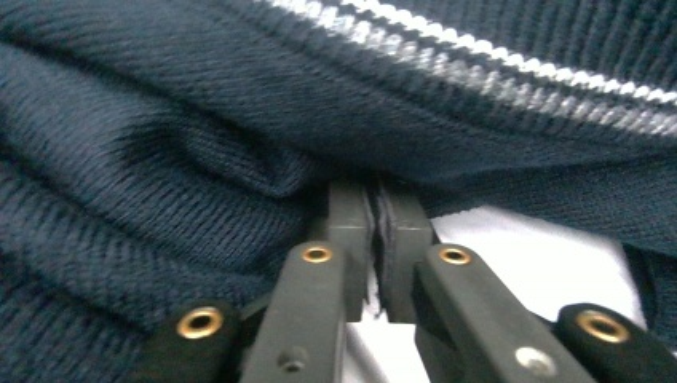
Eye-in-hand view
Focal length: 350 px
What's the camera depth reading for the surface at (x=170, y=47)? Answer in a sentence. The surface at (x=170, y=47) sits about 9.1cm away.
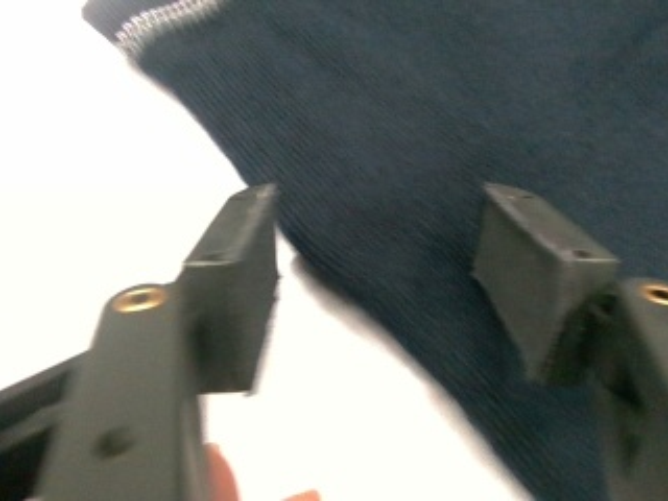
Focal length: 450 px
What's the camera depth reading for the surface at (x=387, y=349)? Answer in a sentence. The surface at (x=387, y=349) sits about 12.8cm away.
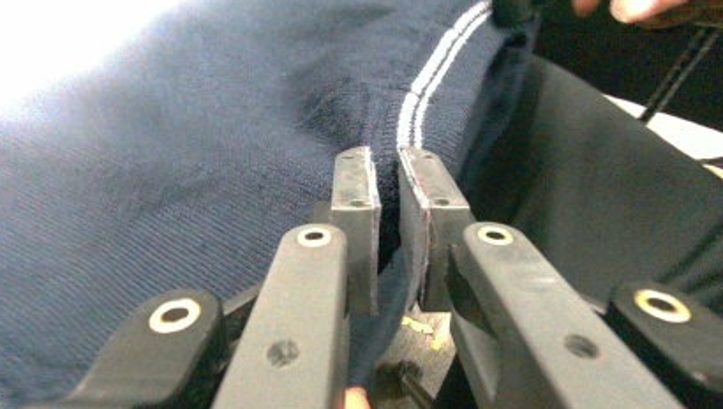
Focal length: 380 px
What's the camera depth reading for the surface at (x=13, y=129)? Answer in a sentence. The surface at (x=13, y=129) sits about 17.3cm away.
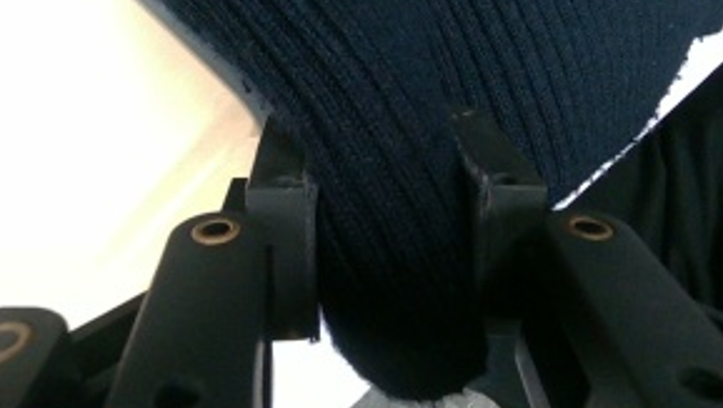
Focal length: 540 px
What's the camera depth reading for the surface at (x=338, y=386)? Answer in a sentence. The surface at (x=338, y=386) sits about 25.7cm away.
